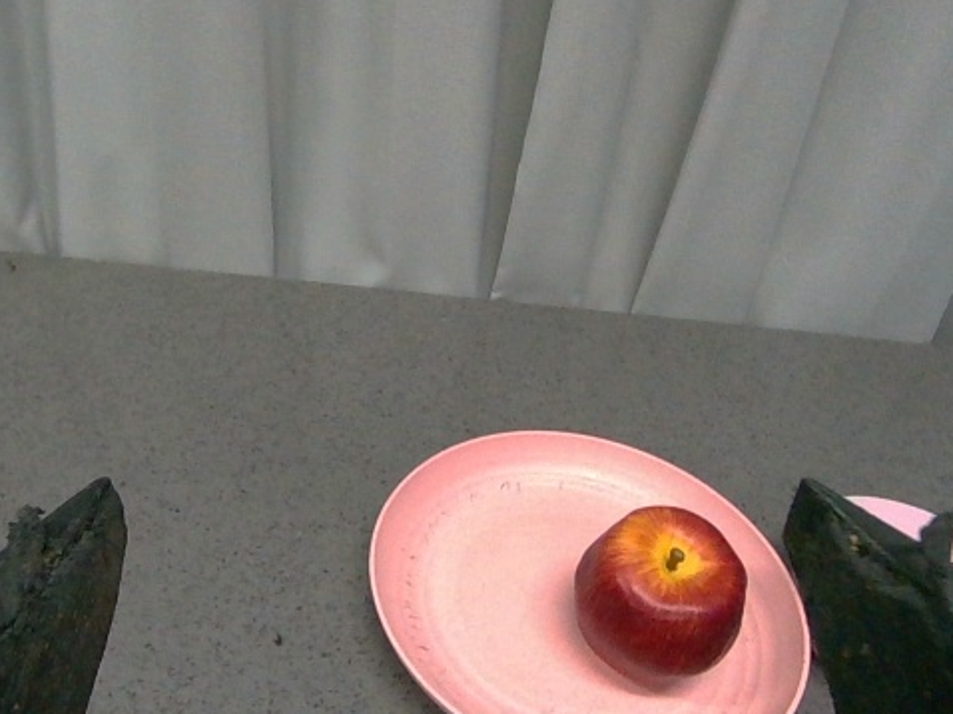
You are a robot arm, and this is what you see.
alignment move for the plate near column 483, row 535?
Right 5.6cm, then down 26.2cm

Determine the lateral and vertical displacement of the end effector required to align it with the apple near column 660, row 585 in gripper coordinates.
Right 12.2cm, then down 20.6cm

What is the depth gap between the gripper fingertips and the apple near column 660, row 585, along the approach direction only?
~18.5cm

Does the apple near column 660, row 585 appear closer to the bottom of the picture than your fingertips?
Yes

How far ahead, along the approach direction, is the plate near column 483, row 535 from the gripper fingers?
~28.0cm

